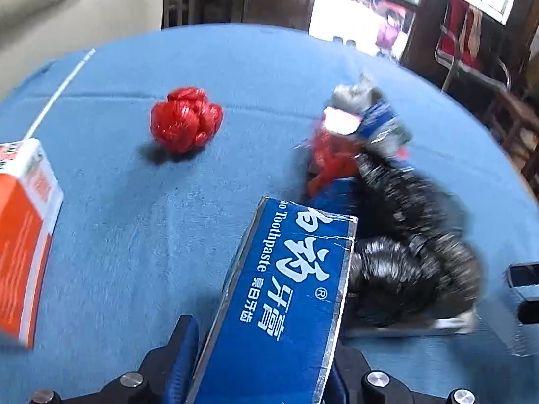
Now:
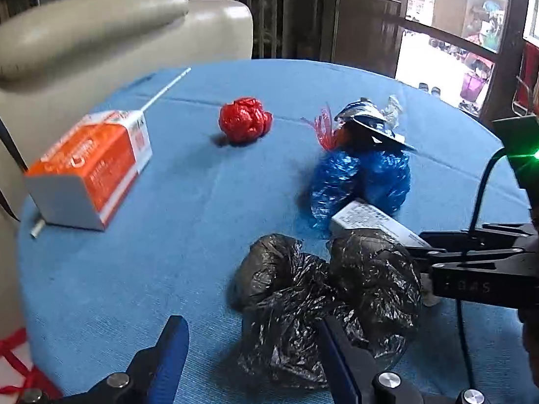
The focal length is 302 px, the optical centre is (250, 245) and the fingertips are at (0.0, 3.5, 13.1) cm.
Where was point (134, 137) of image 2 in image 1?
[32, 186]
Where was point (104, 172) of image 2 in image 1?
[2, 272]
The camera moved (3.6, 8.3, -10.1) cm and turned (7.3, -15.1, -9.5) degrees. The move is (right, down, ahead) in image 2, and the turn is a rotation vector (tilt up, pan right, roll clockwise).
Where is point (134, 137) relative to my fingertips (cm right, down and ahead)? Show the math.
In image 1: (32, 186)
Lens distortion: significant, but it mostly cancels in the depth
With the camera's turn undone = (32, 186) rotated by (-7.3, 15.1, 9.5) degrees = (146, 206)
Parallax in y = 206 - 137 = 69 px
Pixels from centre = 206 - 245 = -39 px
Depth = (focal length * move down - pixels from centre * move ahead) / parallax = (302 * 8.3 - (-39) * (-10.1)) / 69 = (2506.6 - 393.9) / 69 = 2112.7 / 69 = 30.6 cm
Right of the camera ~ -13.2 cm
Down from the camera ~ -12.2 cm
Offset = (right, down, depth) - fingertips = (-13.2, -12.2, 30.6) - (0.0, 3.5, 13.1) = (-13.2, -15.7, 17.5) cm
Between the fingers? no
